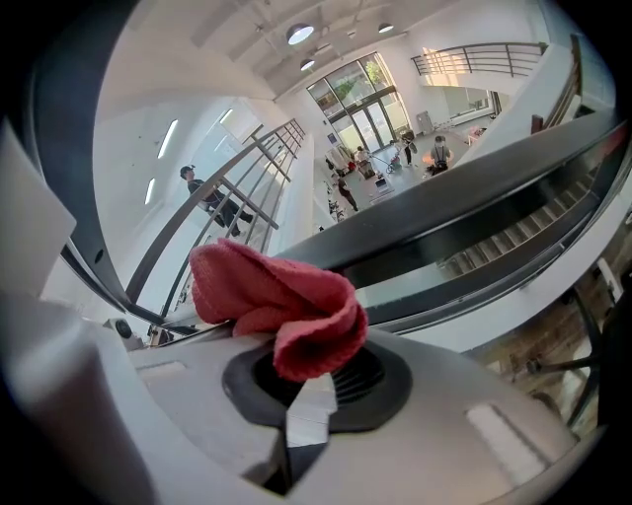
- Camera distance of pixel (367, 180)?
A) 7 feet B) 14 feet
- B
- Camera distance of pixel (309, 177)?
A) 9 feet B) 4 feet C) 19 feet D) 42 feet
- A
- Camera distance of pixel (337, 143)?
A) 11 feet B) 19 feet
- B
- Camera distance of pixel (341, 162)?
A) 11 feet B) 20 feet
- B
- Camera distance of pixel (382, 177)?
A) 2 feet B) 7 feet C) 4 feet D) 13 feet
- D
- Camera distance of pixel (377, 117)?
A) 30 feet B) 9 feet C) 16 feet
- C
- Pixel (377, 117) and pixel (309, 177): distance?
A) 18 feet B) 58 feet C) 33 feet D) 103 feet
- A
